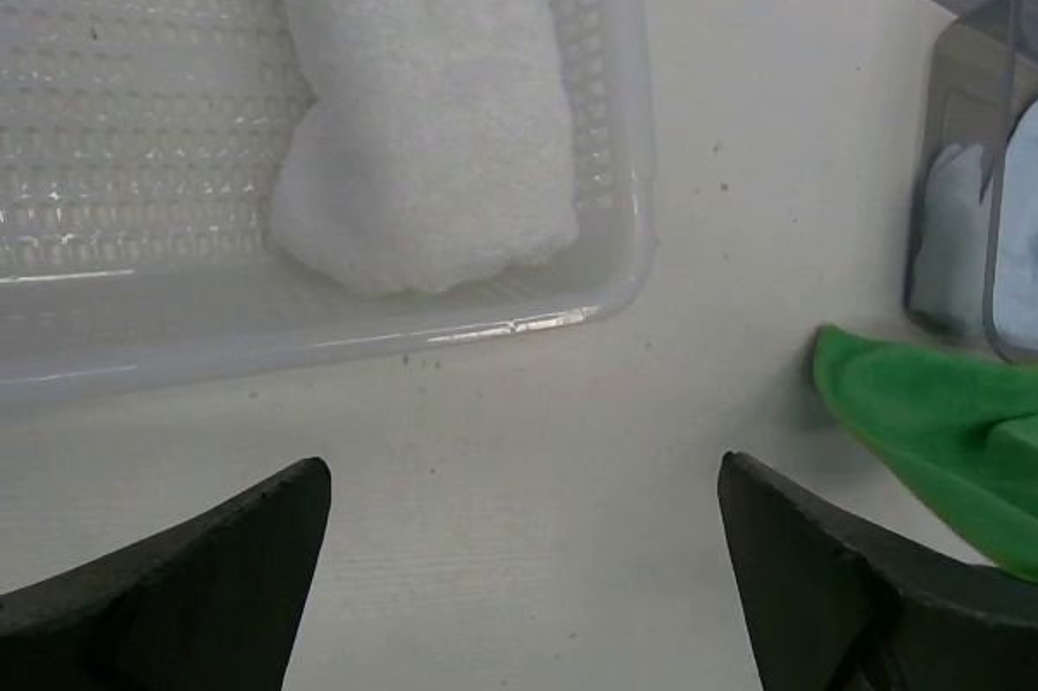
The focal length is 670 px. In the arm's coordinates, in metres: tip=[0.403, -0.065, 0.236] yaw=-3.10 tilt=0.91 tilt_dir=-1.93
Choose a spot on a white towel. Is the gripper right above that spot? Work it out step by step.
White towel: pixel (426, 174)
Where the gripper would land: (344, 386)
Error right in the picture ≈ 0.014 m
Error up in the picture ≈ 0.090 m
Picture right, in the arm's axes = (cos(yaw), sin(yaw)) = (cos(-3.10), sin(-3.10)) = (-0.999, -0.042)
Picture up, in the arm's axes = (-sin(yaw), cos(yaw)) = (0.042, -0.999)
Move = error right × picture right + error up × picture up = 0.014 × (-0.999, -0.042) + 0.090 × (0.042, -0.999) = (-0.010, -0.090) m
Target = tip + move = (0.403, -0.065) + (-0.010, -0.090) = (0.393, -0.155) m
Distance to move = √((-0.010)² + (-0.090)²) = 0.091 m
Lined up (within 0.02 m)? 0.091 ≥ 0.02, so no
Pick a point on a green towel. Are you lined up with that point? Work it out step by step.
Green towel: pixel (968, 431)
Where the gripper would land: (344, 386)
Error right in the picture ≈ 0.414 m
Error up in the picture ≈ -0.038 m
Picture right, in the arm's axes = (cos(yaw), sin(yaw)) = (cos(-3.10), sin(-3.10)) = (-0.999, -0.042)
Picture up, in the arm's axes = (-sin(yaw), cos(yaw)) = (0.042, -0.999)
Move = error right × picture right + error up × picture up = 0.414 × (-0.999, -0.042) + (-0.038) × (0.042, -0.999) = (-0.415, 0.021) m
Target = tip + move = (0.403, -0.065) + (-0.415, 0.021) = (-0.012, -0.044) m
Distance to move = √((-0.415)² + 0.021²) = 0.416 m
Lined up (within 0.02 m)? 0.416 ≥ 0.02, so no
